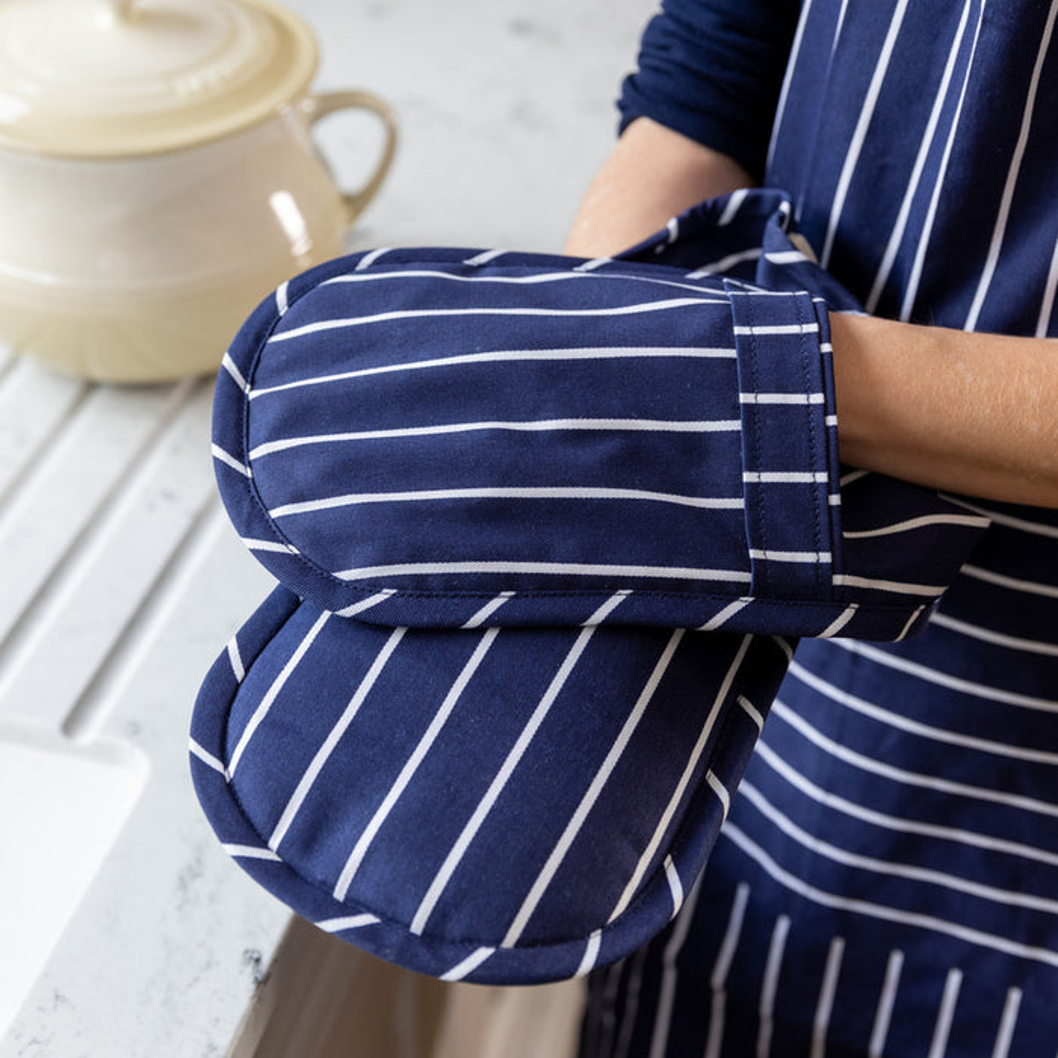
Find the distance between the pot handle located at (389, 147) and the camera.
~82.2 centimeters
